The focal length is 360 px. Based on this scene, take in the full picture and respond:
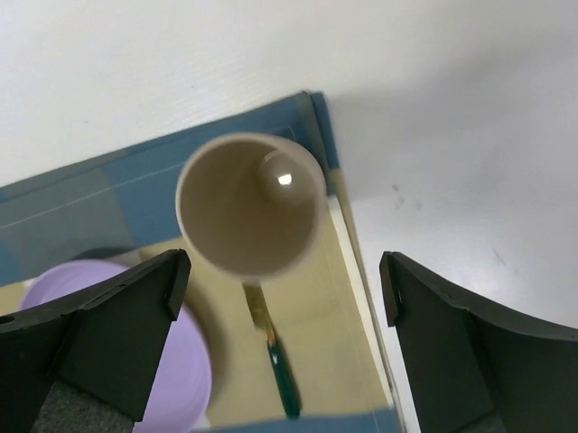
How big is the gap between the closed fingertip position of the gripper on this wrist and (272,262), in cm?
4.9

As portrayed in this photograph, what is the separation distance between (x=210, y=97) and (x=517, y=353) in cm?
25.9

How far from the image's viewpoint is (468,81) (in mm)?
241

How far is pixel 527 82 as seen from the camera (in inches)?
9.28

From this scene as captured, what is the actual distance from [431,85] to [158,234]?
24.6 centimetres

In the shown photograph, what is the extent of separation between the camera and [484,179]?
10.05 inches

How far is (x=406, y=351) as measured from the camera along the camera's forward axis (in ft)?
0.405

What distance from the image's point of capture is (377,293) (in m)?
0.289

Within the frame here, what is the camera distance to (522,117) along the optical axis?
0.241m

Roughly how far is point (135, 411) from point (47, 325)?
52mm

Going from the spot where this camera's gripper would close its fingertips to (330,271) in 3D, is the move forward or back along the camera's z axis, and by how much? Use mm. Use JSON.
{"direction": "forward", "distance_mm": 140}

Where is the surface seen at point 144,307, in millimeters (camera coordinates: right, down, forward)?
(-50, 30, 115)

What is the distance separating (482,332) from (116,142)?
29.9 cm

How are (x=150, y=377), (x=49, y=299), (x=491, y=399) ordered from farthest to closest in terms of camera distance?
(x=49, y=299)
(x=150, y=377)
(x=491, y=399)

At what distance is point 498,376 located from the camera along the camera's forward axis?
0.066m

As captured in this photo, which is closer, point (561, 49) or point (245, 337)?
point (561, 49)

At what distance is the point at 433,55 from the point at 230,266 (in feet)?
0.638

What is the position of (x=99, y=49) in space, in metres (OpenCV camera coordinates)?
(-0.154, -0.128, 0.273)

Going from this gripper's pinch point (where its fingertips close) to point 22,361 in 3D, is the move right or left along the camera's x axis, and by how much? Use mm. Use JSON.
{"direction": "left", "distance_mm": 45}

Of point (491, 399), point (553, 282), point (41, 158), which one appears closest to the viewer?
point (491, 399)

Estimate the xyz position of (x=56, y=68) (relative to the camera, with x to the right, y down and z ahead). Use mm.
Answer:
(-194, -118, 282)

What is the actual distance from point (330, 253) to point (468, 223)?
0.106 meters

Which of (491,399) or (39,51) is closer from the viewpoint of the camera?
(491,399)

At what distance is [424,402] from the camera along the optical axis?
10.5 cm

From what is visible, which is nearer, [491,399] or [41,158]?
[491,399]

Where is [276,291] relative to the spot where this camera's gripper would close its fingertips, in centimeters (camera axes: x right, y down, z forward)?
(-1.1, 4.7, 15.1)

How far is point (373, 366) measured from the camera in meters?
0.305
